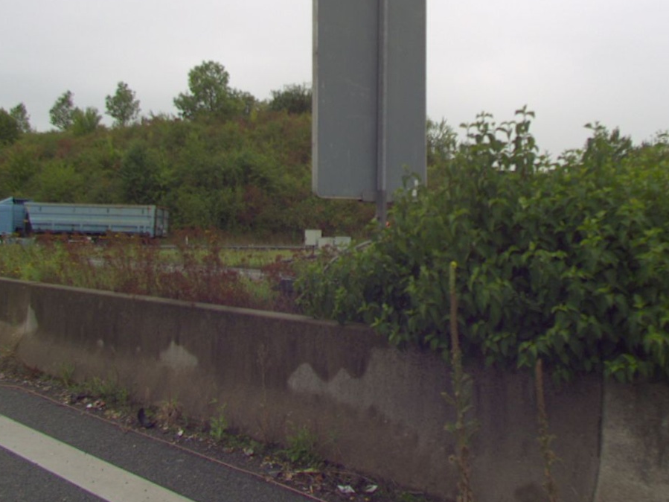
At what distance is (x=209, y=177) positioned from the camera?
66151mm

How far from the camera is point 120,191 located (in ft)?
220

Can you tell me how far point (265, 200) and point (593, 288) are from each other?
62.6 m

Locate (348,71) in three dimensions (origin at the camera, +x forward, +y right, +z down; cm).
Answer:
(533, 10, -126)

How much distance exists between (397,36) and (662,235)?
3161 mm

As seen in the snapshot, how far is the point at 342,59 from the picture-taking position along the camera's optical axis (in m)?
5.29

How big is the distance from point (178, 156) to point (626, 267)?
72134mm

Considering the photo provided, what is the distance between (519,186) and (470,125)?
40 cm

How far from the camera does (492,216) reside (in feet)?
13.0

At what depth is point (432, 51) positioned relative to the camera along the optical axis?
20.1 feet

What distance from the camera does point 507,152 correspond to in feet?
12.6

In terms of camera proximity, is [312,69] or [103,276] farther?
[103,276]

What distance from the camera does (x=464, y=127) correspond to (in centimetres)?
398

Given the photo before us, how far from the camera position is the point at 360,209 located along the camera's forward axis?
68.1m

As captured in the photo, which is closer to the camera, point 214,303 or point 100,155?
point 214,303

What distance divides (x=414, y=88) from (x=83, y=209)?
2088 inches

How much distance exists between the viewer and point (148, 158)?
233 feet

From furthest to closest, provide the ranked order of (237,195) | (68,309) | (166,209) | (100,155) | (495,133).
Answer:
(100,155) > (237,195) > (166,209) > (68,309) > (495,133)

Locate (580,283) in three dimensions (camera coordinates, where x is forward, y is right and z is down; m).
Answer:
(3.34, 1.10, 0.14)

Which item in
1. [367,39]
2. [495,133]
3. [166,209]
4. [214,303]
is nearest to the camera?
[495,133]

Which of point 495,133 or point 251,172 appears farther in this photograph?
point 251,172

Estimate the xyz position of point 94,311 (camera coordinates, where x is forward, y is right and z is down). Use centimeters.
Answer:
(650, -208, 51)

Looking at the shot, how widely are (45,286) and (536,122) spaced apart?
17.3ft
